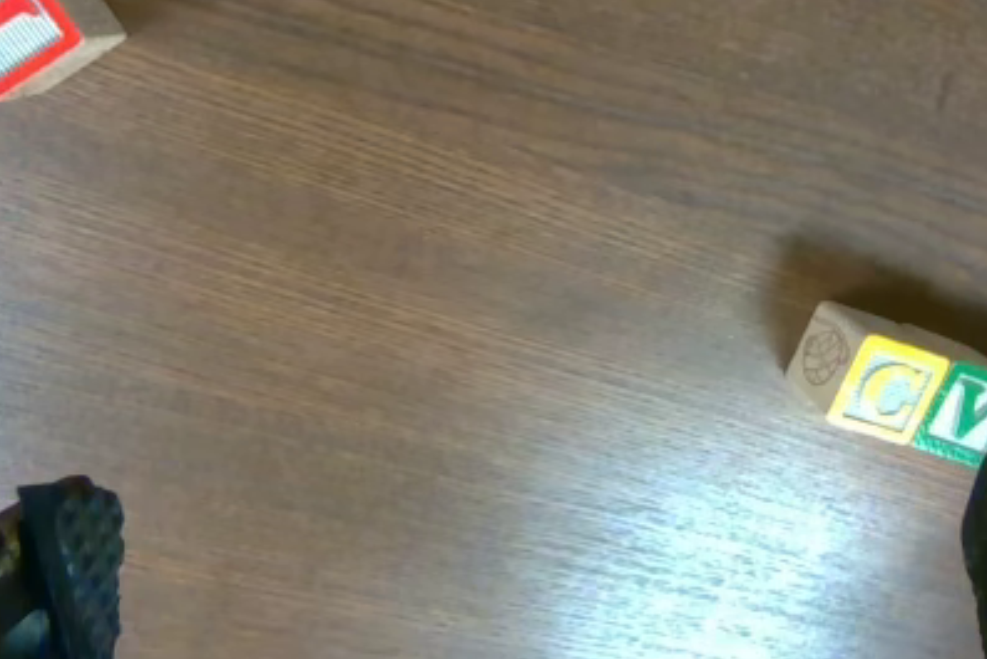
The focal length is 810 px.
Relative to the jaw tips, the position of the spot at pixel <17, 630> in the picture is lower.
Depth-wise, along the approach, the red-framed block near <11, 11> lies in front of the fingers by 119 mm.
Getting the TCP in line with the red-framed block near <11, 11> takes 117 mm to the left and 37 mm up.
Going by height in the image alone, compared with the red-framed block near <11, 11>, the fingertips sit lower.
